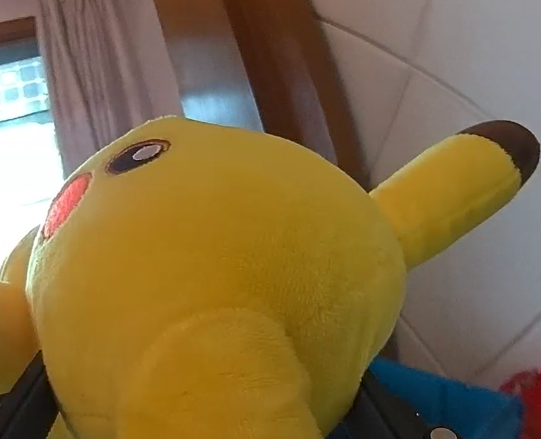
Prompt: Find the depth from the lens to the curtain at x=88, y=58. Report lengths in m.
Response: 1.293 m

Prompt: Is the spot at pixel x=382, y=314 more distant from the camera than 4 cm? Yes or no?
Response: yes

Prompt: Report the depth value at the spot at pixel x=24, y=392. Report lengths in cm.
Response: 7.4 cm

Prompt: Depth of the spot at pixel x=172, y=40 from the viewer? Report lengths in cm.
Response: 87.5 cm

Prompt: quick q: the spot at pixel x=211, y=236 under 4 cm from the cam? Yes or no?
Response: no

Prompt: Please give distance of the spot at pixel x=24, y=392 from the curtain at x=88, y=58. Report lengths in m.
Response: 1.525 m

